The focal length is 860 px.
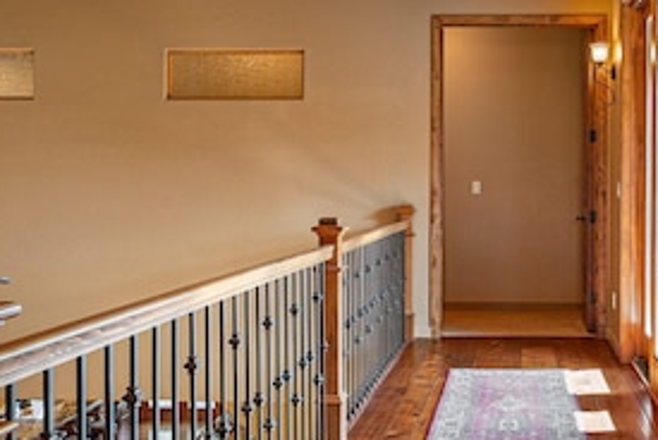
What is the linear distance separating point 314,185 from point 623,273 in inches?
93.0

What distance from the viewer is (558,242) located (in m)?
7.64

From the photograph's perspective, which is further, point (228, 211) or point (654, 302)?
point (228, 211)

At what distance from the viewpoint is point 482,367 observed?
524 cm

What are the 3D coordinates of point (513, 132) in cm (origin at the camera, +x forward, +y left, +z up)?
(766, -167, 79)

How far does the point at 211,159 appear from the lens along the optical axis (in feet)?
21.6

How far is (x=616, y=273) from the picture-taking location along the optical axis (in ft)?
18.8

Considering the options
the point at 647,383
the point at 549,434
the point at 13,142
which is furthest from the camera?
the point at 13,142

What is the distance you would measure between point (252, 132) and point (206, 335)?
4.03 m

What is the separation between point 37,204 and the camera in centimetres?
687

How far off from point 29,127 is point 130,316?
5.27 metres

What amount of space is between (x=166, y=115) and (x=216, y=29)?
0.73m

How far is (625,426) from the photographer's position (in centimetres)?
384

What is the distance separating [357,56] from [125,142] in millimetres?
1809

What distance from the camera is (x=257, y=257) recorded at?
6.53 metres

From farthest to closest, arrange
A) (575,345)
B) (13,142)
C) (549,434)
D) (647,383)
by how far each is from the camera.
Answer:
(13,142) → (575,345) → (647,383) → (549,434)

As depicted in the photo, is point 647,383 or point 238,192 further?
point 238,192

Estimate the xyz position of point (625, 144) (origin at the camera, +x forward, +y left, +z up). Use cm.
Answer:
(506, -181, 46)

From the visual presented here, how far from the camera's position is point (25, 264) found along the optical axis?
6875 millimetres

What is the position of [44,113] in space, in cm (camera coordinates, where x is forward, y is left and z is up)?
(684, 202, 79)

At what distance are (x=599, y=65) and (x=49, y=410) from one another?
17.1ft

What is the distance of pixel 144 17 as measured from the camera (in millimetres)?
6661
